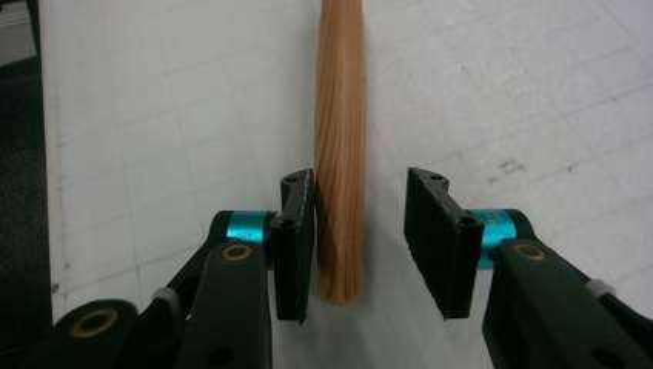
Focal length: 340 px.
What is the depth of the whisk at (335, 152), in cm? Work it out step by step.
Real size ≈ 1.5 cm
Endpoints: (314, 152), (364, 152)
Size in pixels = 364 − 314 = 50 px
Distance from the camera = focal length × real size ÷ size in pixels = 340 × 1.5 ÷ 50 = 10.2 cm
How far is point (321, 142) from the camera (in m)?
0.102
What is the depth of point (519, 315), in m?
0.057
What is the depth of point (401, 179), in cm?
12.0
